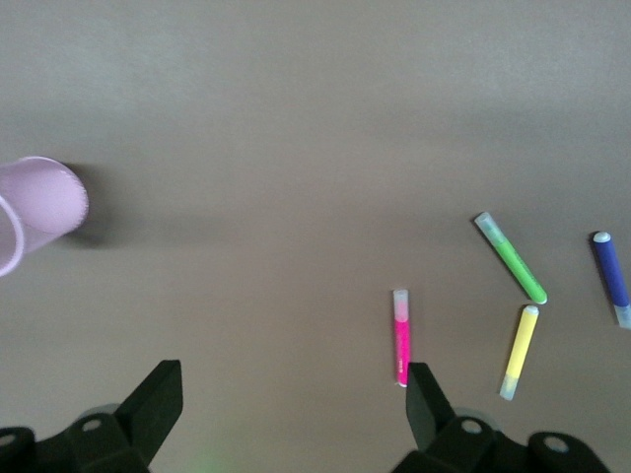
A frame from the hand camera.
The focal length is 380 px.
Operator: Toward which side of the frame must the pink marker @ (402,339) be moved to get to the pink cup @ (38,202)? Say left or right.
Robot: left
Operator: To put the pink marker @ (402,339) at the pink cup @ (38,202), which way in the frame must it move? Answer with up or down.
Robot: up
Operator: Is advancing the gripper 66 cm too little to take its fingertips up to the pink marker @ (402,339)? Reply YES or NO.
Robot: NO
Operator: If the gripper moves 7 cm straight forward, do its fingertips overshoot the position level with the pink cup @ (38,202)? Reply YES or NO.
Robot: NO
